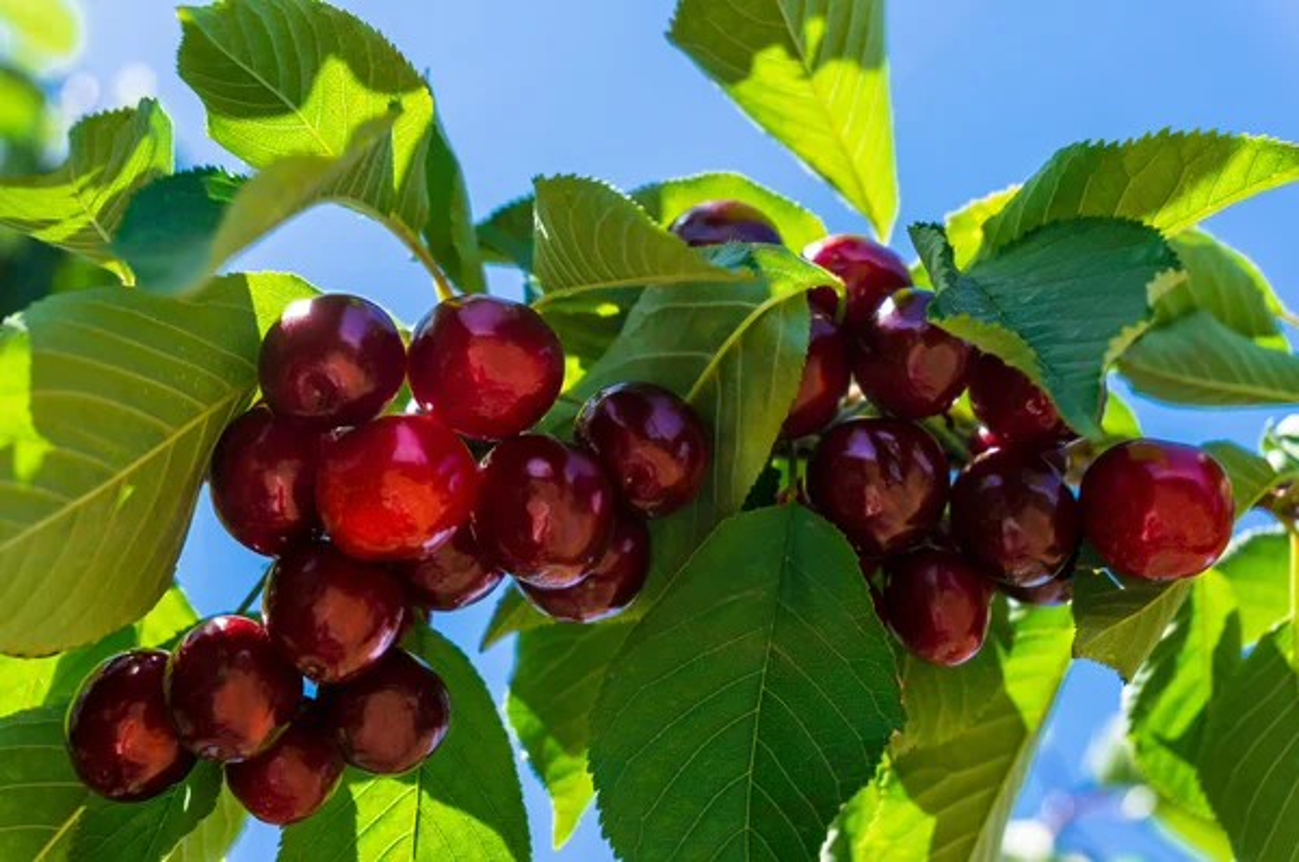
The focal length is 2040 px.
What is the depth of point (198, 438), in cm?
30.2
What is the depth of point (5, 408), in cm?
28.0
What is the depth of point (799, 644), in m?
0.303
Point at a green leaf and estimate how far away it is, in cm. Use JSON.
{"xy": [561, 709], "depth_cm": 38.6}
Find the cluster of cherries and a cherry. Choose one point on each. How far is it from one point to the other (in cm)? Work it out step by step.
Cluster of cherries: pixel (386, 546), depth ≈ 29.2 cm
Cherry: pixel (395, 488), depth ≈ 28.8 cm
Difference across the image ≈ 0.9 cm
Depth difference = 29.2 - 28.8 = 0.4 cm
Total distance = sqrt(difference across the image^2 + depth difference^2) = sqrt(0.9^2 + 0.4^2) = 1.0 cm
